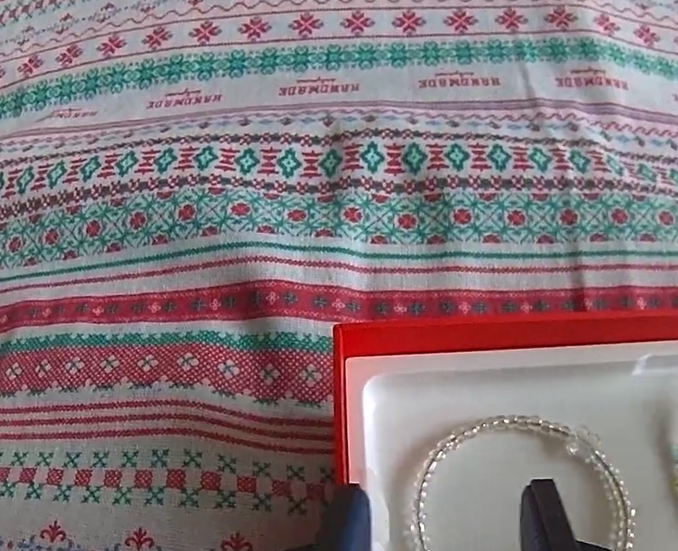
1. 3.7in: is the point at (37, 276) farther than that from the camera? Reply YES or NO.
YES
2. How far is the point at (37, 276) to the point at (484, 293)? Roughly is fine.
Roughly 19cm
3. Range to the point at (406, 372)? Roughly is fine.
Roughly 17cm
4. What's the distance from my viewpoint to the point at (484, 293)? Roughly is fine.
Roughly 22cm
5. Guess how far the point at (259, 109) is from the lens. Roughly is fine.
Roughly 29cm
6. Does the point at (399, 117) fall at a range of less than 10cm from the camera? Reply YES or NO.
NO
